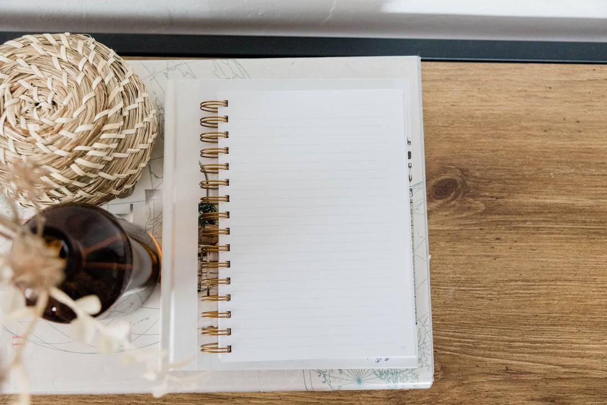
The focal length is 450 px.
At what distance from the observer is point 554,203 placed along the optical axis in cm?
49

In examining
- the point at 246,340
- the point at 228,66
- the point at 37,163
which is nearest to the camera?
the point at 37,163

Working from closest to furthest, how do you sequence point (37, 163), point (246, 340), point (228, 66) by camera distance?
point (37, 163), point (246, 340), point (228, 66)

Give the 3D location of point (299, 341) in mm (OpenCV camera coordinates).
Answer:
(-4, 128, 413)

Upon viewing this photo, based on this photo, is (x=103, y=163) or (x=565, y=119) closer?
(x=103, y=163)

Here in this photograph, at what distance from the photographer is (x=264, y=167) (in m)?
0.43

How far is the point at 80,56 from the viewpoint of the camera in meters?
0.35

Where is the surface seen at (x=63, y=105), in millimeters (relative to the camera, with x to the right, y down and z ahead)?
(-181, -73, 337)

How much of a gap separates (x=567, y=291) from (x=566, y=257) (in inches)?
1.4

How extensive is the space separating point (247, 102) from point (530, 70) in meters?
0.33

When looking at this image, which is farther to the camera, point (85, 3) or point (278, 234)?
point (85, 3)

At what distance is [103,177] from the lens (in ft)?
1.17

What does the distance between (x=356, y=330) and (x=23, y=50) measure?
368 millimetres

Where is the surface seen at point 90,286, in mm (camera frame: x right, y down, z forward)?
(-137, 54, 287)

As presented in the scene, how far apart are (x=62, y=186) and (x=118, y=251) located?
0.09 meters

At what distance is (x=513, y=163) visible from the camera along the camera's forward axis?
0.49 m

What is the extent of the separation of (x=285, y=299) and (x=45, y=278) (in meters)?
0.23

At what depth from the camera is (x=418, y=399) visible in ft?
1.50

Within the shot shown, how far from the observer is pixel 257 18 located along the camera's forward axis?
0.53 metres

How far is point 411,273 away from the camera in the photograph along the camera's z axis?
1.39 feet

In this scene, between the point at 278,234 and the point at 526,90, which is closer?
the point at 278,234

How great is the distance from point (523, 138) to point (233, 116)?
1.05ft

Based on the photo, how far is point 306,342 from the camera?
41 centimetres
